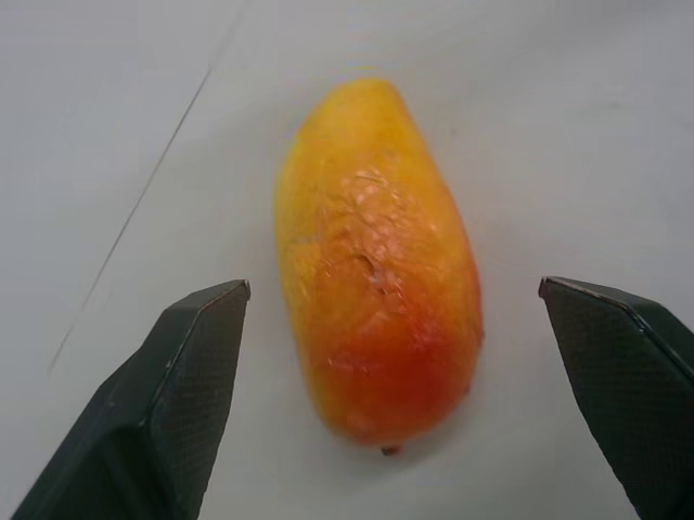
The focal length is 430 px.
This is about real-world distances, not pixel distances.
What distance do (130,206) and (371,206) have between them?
161 mm

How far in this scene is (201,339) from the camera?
2.84 inches

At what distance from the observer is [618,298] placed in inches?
3.03

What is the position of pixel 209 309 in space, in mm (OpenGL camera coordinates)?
(-24, -9, -77)

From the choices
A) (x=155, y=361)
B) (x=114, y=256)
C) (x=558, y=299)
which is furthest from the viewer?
(x=114, y=256)

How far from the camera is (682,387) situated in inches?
2.40

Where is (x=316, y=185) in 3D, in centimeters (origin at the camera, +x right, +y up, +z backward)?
(-0.8, 2.1, -11.7)

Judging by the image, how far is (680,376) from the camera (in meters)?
0.061

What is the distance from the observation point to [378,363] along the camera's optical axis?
0.324 feet

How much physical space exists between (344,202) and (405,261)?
23mm

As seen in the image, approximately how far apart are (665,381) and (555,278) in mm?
36

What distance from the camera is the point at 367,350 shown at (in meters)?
0.099

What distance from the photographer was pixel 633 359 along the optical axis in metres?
0.070

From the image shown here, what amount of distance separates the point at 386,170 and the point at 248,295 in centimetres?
4.7

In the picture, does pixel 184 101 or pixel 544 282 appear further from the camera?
pixel 184 101

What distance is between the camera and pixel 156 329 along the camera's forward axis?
0.071 metres

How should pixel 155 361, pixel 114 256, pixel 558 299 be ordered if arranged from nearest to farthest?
pixel 155 361 → pixel 558 299 → pixel 114 256

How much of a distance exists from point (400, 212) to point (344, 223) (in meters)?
0.014

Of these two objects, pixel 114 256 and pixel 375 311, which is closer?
pixel 375 311

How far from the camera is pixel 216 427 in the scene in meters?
0.077

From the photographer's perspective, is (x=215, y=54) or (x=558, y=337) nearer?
(x=558, y=337)

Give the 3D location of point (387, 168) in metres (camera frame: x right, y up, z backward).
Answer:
(0.011, 0.024, -0.112)

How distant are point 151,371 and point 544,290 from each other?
0.276 ft
